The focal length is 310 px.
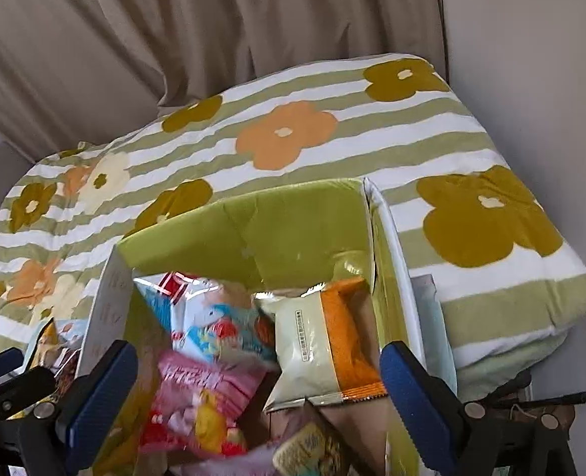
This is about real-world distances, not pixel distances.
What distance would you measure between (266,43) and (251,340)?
1.185 metres

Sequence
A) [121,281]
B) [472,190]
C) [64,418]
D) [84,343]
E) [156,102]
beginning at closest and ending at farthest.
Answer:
[64,418], [84,343], [121,281], [472,190], [156,102]

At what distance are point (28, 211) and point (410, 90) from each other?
1.556 meters

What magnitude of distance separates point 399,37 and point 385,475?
1.323 metres

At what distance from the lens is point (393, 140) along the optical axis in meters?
0.686

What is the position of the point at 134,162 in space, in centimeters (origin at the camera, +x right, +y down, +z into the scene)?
(-57.3, -29.1, 100.7)

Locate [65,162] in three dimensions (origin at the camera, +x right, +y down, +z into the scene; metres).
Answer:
(-1.131, -0.412, 1.213)

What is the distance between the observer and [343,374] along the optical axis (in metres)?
0.222

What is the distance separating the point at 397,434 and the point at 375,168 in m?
0.559

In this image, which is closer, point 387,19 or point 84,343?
point 84,343

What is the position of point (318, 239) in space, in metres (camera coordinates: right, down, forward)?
(0.024, 0.001, 0.283)

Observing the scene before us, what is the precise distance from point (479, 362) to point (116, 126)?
1708 mm

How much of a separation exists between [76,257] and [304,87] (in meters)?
0.933

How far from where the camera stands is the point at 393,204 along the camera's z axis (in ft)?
1.837

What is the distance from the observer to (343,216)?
10.23 inches

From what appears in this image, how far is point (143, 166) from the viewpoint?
0.985 m

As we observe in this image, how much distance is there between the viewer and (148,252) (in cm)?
27.8

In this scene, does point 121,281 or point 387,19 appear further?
point 387,19

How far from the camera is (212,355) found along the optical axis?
21.4 cm

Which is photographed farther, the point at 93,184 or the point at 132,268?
the point at 93,184

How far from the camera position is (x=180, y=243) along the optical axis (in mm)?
279

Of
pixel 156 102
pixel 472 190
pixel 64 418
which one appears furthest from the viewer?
pixel 156 102

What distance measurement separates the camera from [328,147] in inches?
29.37
